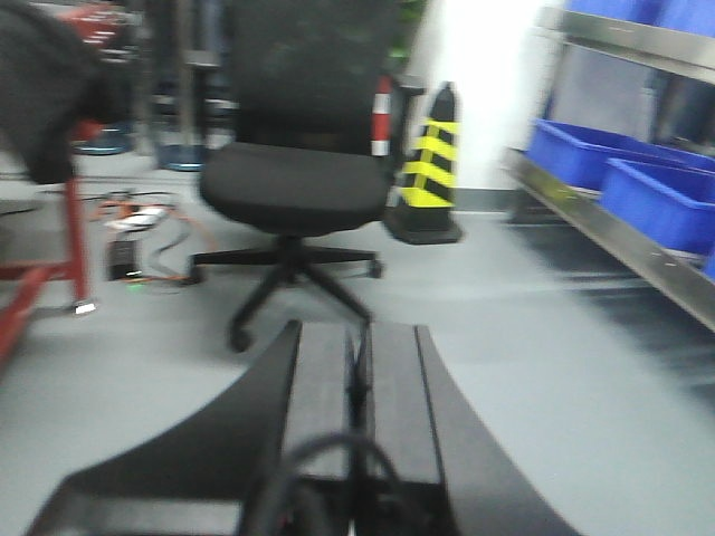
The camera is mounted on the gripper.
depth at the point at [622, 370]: 158.5 centimetres
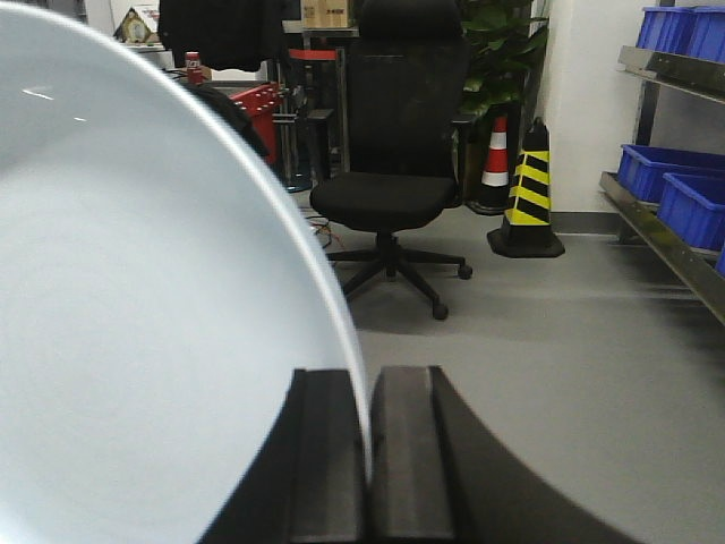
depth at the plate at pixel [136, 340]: 15.7 centimetres
